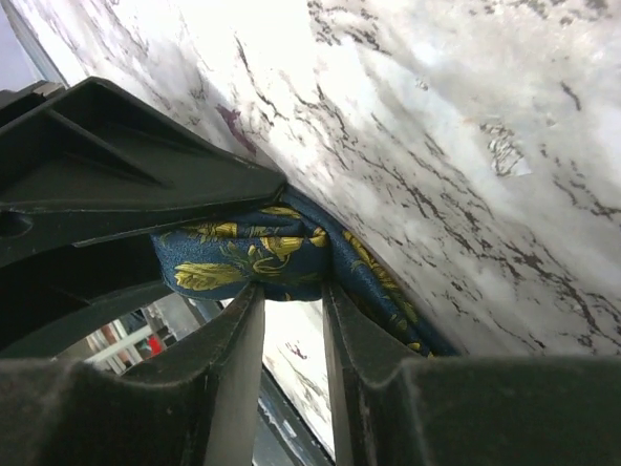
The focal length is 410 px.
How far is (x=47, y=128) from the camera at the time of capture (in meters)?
0.14

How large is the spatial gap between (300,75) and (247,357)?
2.98 inches

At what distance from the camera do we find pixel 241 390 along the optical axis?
3.59 inches

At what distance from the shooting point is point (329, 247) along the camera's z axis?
0.434 feet

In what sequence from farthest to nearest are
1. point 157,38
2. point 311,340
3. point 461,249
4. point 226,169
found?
point 311,340
point 157,38
point 226,169
point 461,249

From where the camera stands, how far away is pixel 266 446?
0.52 m

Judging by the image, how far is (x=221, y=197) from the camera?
5.34 inches

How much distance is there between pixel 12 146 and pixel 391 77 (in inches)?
4.58

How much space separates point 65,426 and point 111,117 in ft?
0.49

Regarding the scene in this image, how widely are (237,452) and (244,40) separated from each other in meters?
0.11

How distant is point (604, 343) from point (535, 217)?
0.03 meters

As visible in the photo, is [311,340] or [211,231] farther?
[311,340]

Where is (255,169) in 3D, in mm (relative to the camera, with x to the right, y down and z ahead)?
(-20, -23, 147)

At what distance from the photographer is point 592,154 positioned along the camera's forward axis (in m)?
0.06

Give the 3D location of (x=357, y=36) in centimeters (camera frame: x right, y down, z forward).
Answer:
(1.0, -4.4, 9.1)

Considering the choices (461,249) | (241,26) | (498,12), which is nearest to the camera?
(498,12)

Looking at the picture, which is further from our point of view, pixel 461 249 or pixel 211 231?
pixel 211 231

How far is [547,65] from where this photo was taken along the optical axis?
0.206 feet

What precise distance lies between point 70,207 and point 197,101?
8.1cm

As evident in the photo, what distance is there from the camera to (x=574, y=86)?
61 millimetres

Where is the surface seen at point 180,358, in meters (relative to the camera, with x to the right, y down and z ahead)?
(-0.025, 0.024, 0.080)

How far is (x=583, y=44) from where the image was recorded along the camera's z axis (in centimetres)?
5.8

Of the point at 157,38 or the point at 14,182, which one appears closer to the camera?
the point at 14,182
